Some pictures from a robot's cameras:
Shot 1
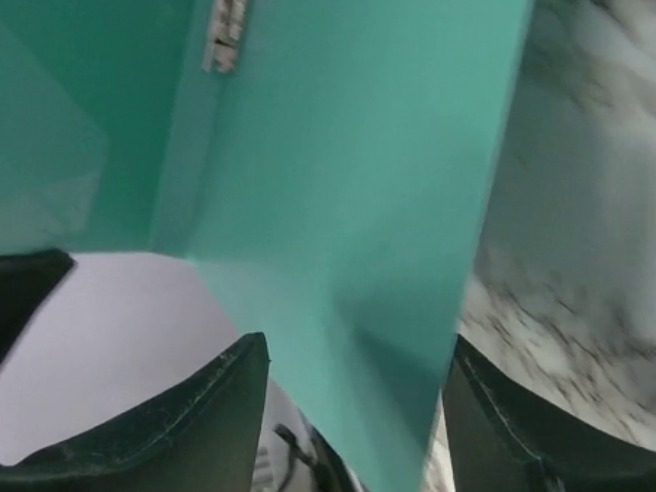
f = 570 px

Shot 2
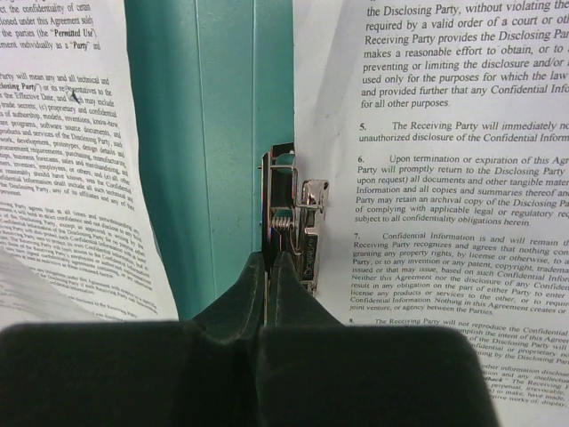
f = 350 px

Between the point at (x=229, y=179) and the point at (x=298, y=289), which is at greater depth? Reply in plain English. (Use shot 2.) Looks like the point at (x=229, y=179).
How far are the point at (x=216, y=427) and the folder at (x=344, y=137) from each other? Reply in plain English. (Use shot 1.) About 10.2 centimeters.
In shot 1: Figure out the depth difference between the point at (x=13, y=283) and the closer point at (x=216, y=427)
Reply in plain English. Depth difference is 17.0 centimeters.
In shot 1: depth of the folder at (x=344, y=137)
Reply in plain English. It's 17.4 centimeters away.
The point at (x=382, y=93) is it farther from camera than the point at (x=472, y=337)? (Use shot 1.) no
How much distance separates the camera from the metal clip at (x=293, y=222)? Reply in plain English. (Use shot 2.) Close to 14.9 centimeters.
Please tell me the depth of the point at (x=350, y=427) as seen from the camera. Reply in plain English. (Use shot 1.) Around 16.2 centimeters.
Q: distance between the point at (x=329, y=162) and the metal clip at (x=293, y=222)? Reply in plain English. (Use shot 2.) About 3.1 centimeters apart.
